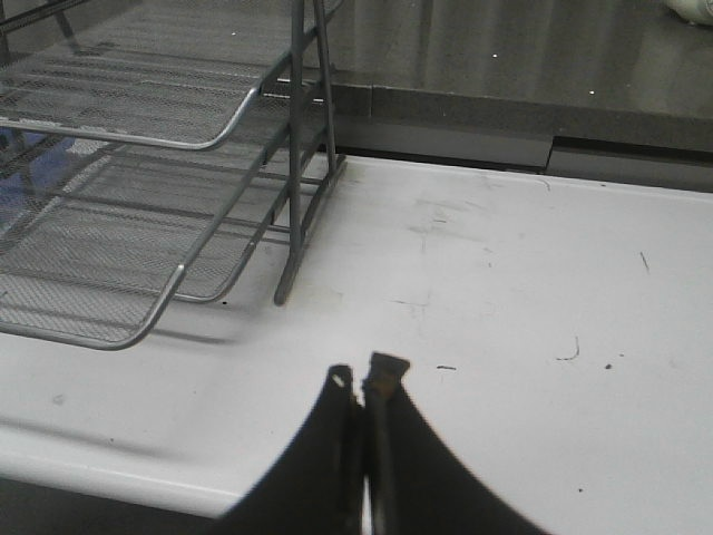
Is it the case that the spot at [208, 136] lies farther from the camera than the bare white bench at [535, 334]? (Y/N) N
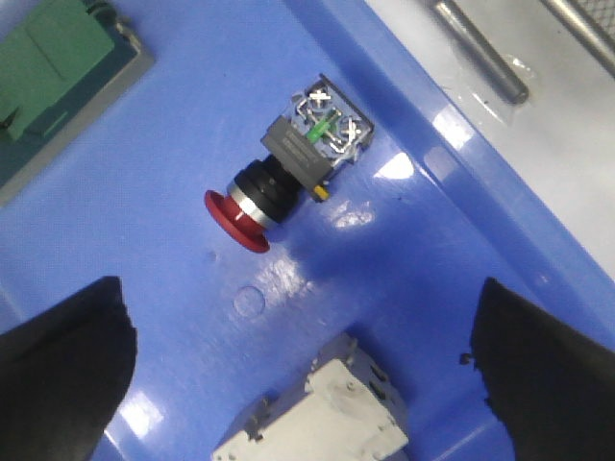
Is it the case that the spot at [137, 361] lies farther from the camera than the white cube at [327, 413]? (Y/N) Y
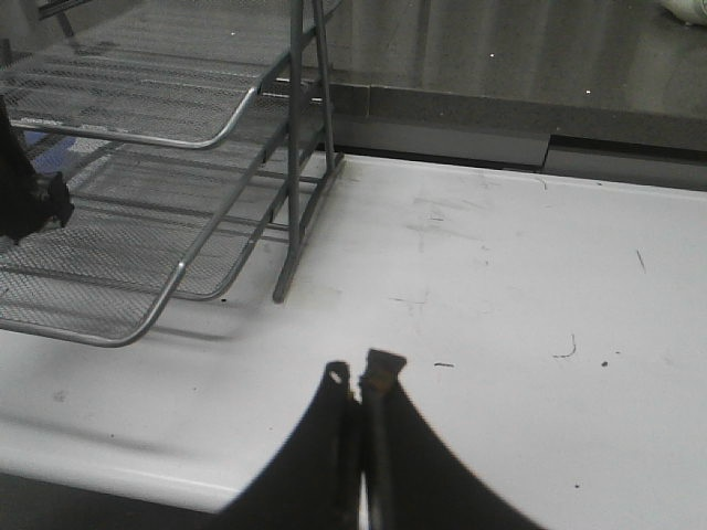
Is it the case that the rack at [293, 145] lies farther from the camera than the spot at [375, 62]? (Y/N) N
